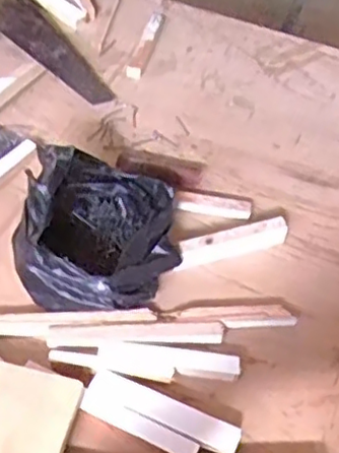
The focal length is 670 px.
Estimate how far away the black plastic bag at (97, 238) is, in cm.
73.2
